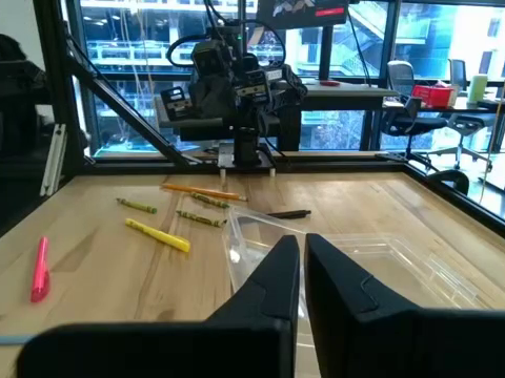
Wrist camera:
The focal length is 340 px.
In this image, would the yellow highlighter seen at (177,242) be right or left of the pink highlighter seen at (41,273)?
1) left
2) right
2
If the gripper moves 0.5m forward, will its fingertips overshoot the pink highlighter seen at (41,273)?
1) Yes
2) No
1
